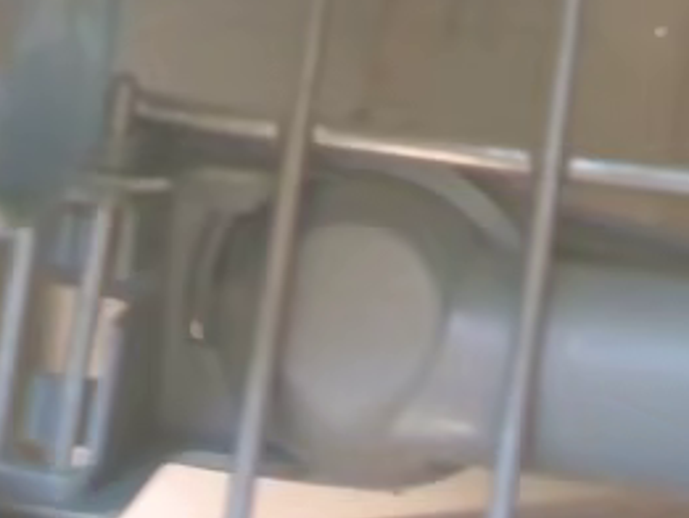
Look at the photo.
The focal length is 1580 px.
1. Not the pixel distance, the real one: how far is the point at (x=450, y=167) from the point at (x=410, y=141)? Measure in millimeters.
6
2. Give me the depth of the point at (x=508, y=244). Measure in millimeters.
204
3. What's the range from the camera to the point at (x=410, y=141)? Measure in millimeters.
198
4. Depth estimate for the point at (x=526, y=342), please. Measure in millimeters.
192
